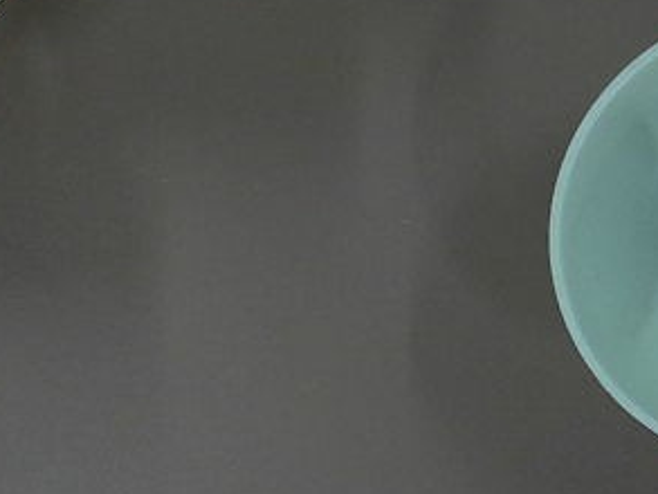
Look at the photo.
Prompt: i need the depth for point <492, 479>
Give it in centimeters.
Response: 37 centimeters

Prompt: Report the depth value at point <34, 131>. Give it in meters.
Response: 0.40 meters

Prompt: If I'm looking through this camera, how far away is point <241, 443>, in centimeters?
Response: 39 centimeters

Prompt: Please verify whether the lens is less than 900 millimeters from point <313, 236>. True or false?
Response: True

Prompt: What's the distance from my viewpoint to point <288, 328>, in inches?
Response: 15 inches

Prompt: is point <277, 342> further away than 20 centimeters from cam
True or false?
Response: True

